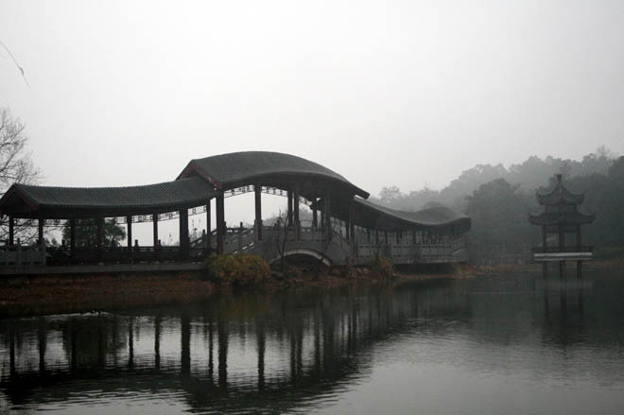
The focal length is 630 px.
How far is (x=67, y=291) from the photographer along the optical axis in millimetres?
29891

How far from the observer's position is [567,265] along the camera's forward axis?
2985 inches

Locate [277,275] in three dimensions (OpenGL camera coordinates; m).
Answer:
(-2.15, -4.24, -39.44)

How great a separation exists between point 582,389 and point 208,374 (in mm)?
7266

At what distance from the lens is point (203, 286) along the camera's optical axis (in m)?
34.7

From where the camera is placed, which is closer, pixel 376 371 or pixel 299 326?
pixel 376 371

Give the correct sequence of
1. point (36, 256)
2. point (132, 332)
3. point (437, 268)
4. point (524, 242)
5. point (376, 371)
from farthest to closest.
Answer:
1. point (524, 242)
2. point (437, 268)
3. point (36, 256)
4. point (132, 332)
5. point (376, 371)

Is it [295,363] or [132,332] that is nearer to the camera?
[295,363]

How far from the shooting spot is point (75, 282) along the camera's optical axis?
30828 mm

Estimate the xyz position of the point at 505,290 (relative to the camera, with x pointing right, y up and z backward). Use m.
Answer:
(11.25, -4.84, -36.81)

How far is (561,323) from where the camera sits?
68.6ft

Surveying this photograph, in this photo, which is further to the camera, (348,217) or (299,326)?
(348,217)

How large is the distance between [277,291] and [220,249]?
4.38m

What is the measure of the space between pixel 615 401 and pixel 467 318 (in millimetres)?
12338

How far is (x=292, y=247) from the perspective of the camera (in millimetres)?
42094

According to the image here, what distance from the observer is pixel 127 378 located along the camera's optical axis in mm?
12992

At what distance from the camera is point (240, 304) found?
2769cm

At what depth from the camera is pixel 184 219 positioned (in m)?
39.7

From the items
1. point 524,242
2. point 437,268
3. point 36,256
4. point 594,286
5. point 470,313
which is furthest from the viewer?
point 524,242

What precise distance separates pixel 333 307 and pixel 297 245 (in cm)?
1568

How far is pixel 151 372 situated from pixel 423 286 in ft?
99.3

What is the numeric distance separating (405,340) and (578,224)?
40240 mm

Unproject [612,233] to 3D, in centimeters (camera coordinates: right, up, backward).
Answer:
(3768, -320, -7944)
